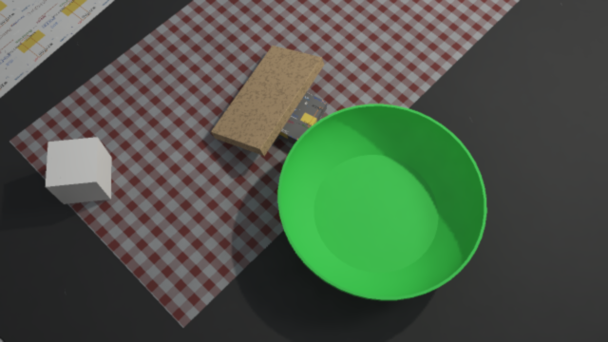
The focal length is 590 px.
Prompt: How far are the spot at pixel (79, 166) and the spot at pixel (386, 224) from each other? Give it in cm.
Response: 33.8

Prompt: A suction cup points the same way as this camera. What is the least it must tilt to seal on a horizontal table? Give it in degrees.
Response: 23

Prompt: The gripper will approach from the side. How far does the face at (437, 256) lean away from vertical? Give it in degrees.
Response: 51

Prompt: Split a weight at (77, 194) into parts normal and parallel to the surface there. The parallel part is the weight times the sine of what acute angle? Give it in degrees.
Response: 90

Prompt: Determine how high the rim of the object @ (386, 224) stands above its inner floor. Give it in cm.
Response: 5.1

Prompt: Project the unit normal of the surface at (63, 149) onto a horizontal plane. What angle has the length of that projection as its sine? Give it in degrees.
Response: 0

